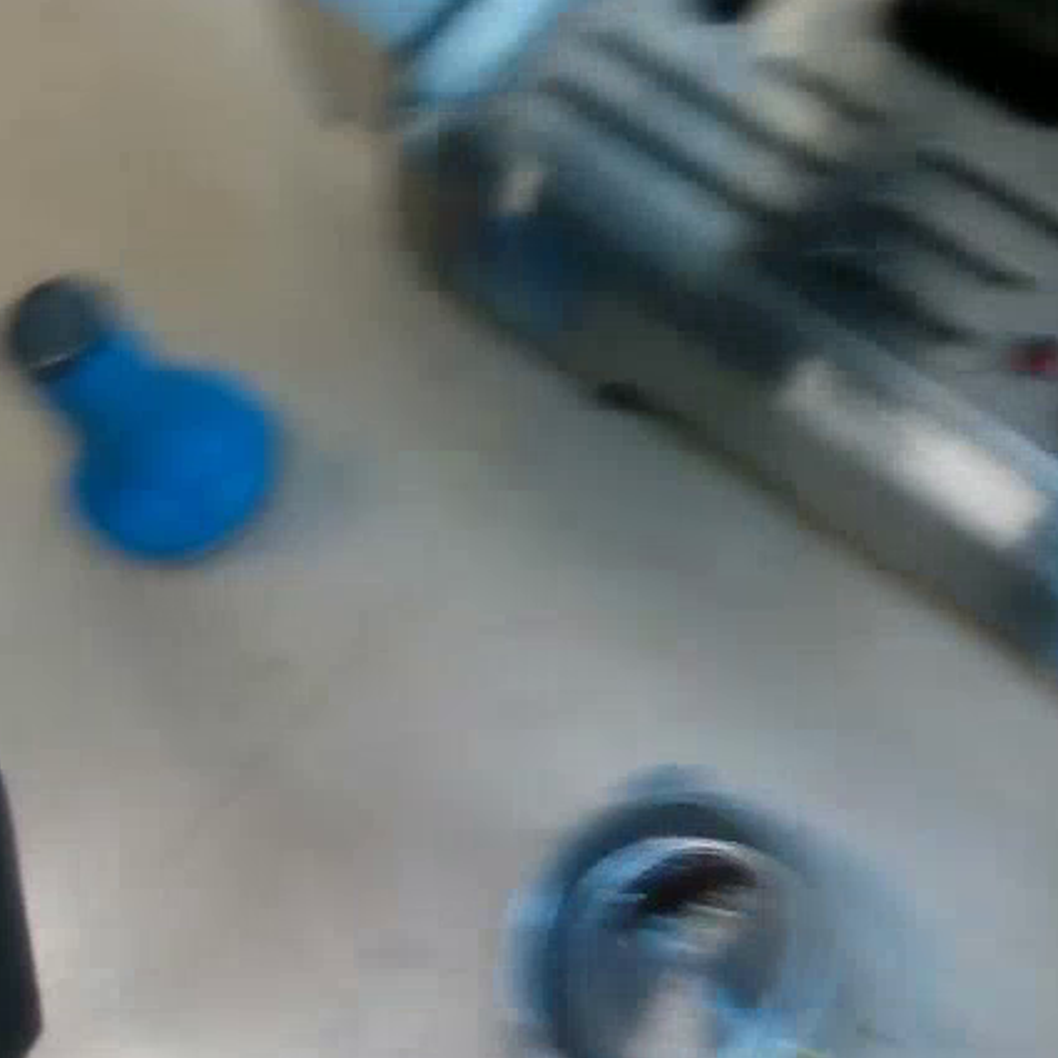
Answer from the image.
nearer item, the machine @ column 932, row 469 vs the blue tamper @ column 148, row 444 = machine
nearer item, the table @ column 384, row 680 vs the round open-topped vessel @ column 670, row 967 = round open-topped vessel
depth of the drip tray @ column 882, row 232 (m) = 0.31
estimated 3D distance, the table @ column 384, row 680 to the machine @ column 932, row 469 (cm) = 13
